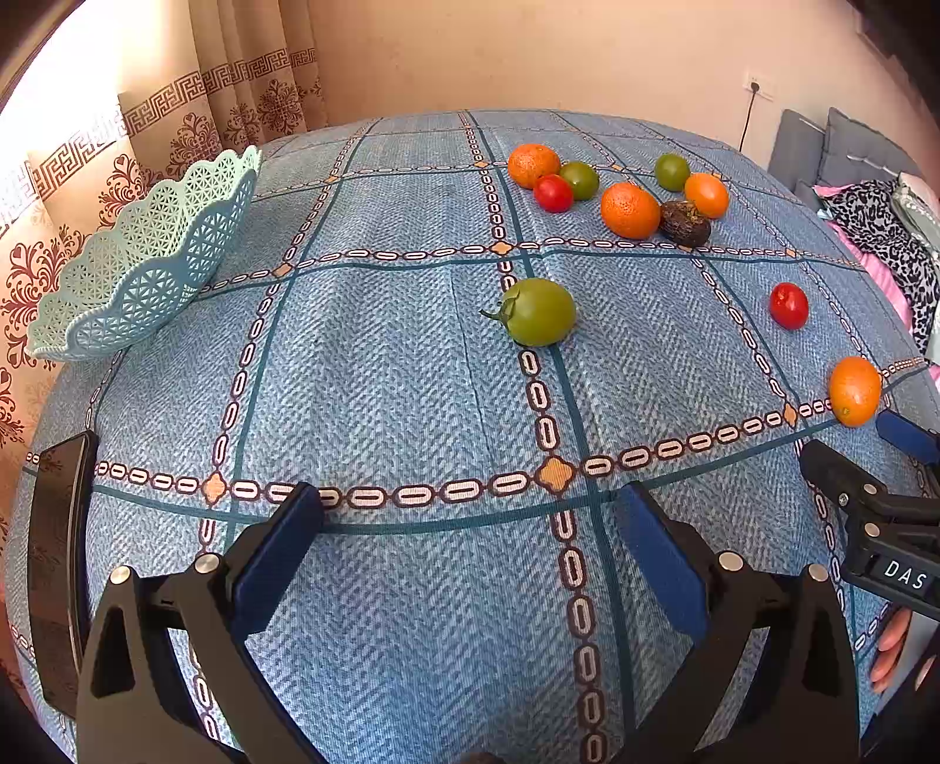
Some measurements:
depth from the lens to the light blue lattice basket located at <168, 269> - 4.7 inches.
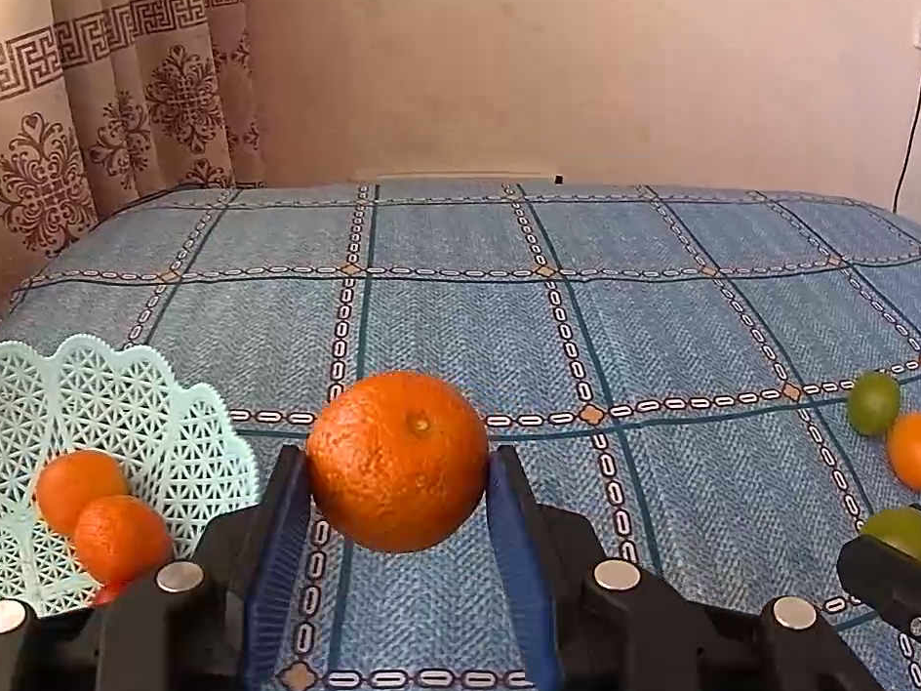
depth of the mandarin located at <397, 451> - 4.6 inches.
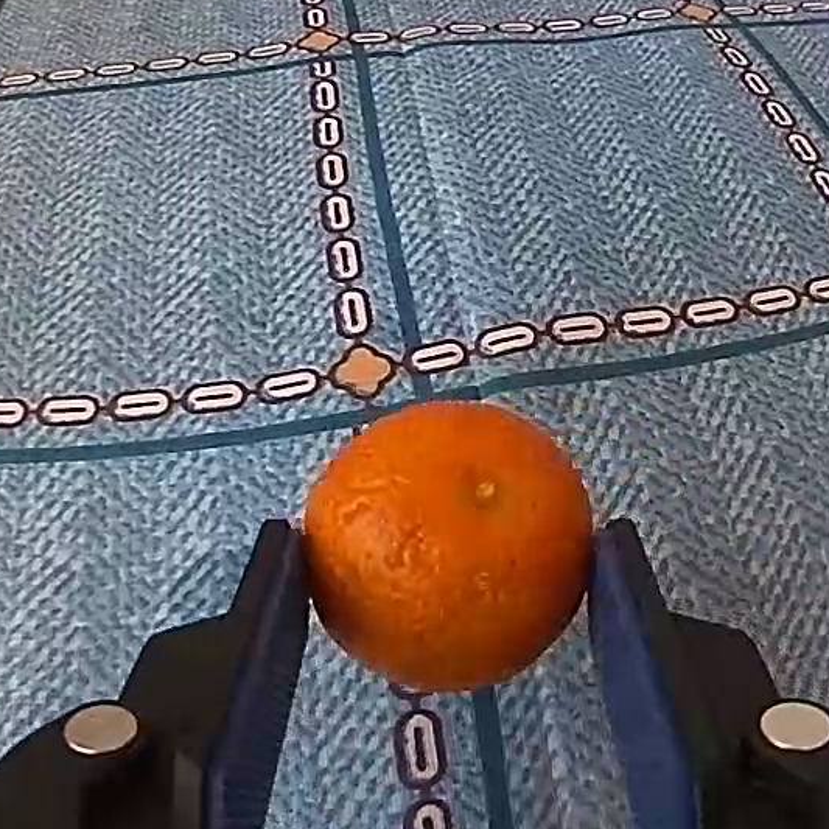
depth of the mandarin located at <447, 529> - 4.5 inches.
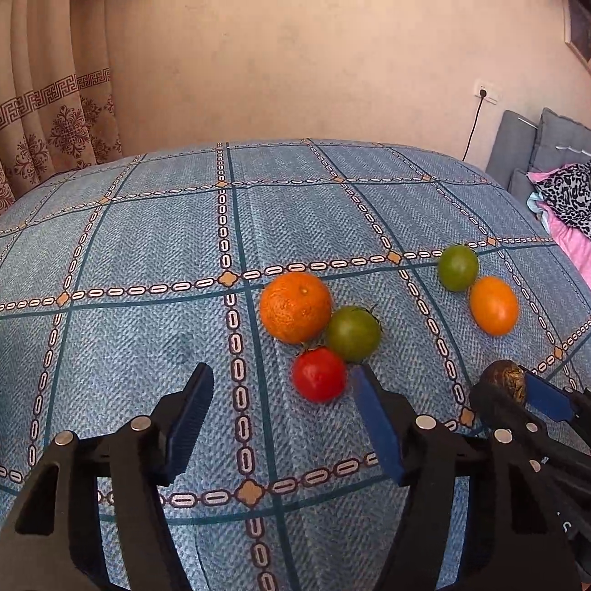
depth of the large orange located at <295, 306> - 5.4 inches.
